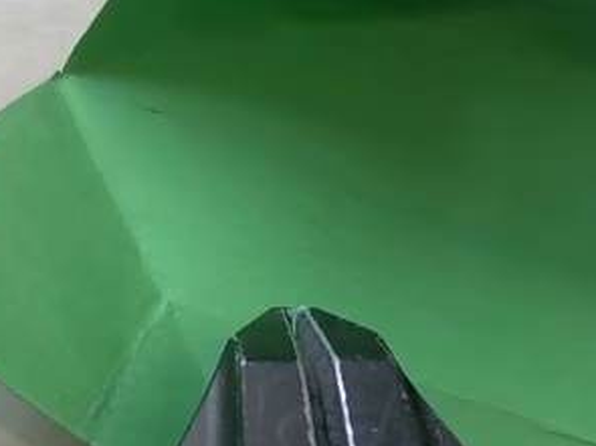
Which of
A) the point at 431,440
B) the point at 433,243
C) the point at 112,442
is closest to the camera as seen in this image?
the point at 431,440

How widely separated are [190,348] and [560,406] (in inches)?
2.02

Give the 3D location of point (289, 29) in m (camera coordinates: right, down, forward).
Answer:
(-0.002, -0.033, 0.142)

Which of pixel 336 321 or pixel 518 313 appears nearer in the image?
pixel 336 321

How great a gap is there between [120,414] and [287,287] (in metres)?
0.031

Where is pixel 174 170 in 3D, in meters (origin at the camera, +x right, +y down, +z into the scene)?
(-0.019, -0.008, 0.122)

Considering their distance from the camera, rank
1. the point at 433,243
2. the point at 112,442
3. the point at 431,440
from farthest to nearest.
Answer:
the point at 433,243, the point at 112,442, the point at 431,440

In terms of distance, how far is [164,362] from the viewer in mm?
100

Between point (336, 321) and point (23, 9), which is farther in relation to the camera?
point (23, 9)

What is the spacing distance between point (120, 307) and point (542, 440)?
0.193ft

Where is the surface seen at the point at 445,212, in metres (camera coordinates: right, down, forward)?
(0.023, -0.001, 0.127)

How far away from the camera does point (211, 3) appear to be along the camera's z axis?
0.139 m

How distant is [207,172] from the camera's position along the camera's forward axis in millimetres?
123

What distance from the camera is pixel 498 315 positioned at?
0.388 ft

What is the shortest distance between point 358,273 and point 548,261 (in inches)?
1.22

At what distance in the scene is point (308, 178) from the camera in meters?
0.126

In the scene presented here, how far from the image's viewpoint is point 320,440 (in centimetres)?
6.6

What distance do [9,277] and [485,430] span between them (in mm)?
65

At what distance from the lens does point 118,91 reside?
12.9 centimetres

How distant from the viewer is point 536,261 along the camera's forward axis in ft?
0.412

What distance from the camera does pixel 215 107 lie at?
0.130m

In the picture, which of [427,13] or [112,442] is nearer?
[112,442]
